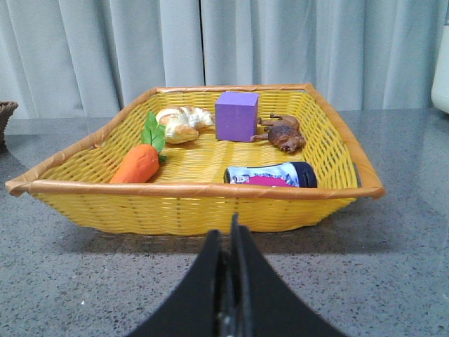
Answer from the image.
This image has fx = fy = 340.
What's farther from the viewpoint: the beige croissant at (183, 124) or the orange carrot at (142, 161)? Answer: The beige croissant
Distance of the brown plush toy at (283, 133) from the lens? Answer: Approx. 18.7 inches
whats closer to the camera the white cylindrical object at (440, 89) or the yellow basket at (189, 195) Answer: The yellow basket
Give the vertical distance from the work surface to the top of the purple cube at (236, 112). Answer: Approx. 3.0 inches
